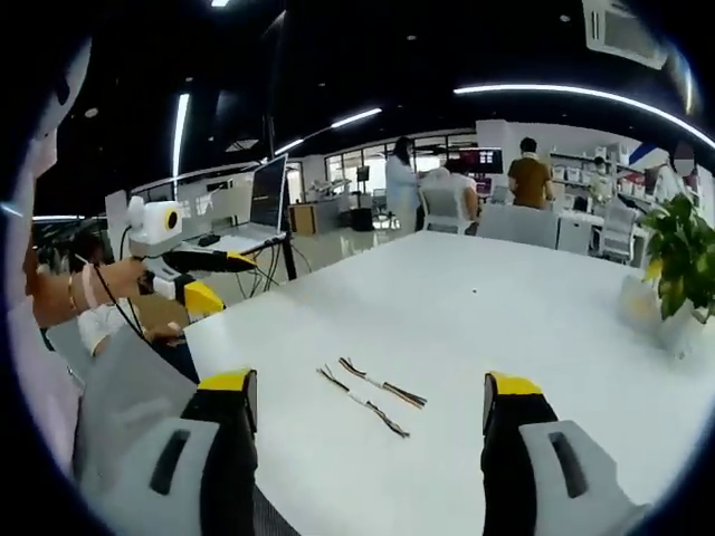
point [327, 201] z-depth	4.72 meters
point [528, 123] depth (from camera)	3.56 meters
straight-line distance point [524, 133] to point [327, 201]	4.78 meters
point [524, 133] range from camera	3.74 meters
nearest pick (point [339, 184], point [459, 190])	Point [459, 190]
